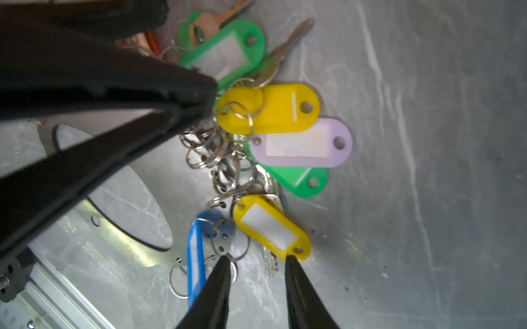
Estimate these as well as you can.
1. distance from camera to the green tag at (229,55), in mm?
From the viewpoint of this photo, the green tag at (229,55) is 91 millimetres away.
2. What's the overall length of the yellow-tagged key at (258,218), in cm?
The maximum extent of the yellow-tagged key at (258,218) is roughly 4.9 centimetres.
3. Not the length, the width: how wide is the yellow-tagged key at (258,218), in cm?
In reality, the yellow-tagged key at (258,218) is 2.1 centimetres wide.
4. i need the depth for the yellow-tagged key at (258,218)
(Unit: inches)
From where the picture was taken, the yellow-tagged key at (258,218) is about 4.1 inches away.
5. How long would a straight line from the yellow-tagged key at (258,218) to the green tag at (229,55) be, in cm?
distance from the yellow-tagged key at (258,218) to the green tag at (229,55) is roughly 8.2 centimetres
